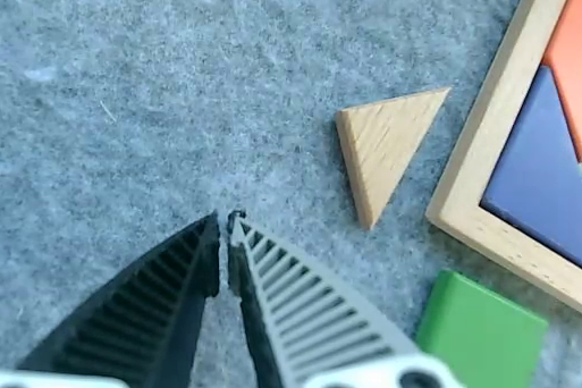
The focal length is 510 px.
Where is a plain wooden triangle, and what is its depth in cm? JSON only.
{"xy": [381, 134], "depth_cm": 14.2}
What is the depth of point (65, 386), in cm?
7.3
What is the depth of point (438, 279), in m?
0.147
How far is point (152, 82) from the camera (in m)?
0.139
